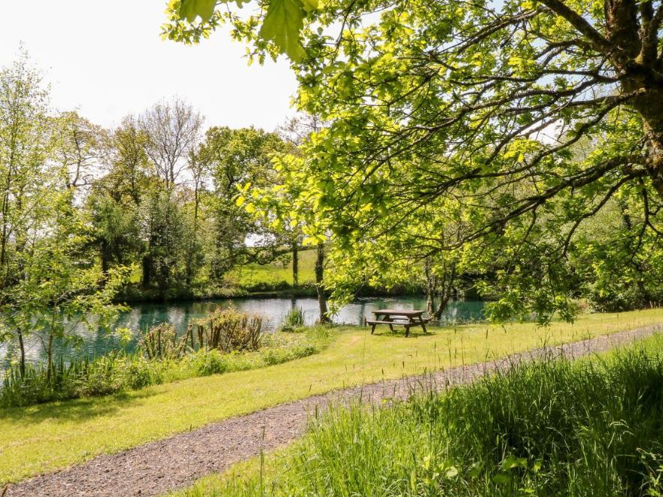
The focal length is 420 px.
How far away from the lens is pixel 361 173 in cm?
386

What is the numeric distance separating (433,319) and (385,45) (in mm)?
17440

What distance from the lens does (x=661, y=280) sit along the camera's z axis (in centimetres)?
473

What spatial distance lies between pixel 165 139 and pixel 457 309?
28.6 metres

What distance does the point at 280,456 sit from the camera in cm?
522

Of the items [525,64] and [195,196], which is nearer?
[525,64]

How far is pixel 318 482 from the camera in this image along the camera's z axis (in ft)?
11.7

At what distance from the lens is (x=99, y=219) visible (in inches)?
1361

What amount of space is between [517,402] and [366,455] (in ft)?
5.53

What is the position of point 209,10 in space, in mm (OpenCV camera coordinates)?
(-275, -548, 963)

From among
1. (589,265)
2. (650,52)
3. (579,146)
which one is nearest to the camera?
(650,52)

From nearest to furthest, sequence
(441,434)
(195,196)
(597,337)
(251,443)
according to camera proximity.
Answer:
(441,434), (251,443), (597,337), (195,196)

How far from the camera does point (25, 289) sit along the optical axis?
11.6 meters

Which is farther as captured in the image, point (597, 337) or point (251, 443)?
point (597, 337)

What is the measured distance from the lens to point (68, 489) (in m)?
6.57

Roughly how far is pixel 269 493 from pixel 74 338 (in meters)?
10.3

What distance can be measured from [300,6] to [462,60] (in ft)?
13.0

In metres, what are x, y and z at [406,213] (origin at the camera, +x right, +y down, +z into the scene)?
(0.80, -0.37, 4.26)

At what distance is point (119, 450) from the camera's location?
773cm

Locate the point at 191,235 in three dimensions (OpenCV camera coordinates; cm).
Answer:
(-1123, -121, 3606)

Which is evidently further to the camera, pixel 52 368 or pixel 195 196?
pixel 195 196

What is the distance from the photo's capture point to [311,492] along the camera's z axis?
11.8 feet

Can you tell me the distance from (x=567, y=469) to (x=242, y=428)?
6290 mm
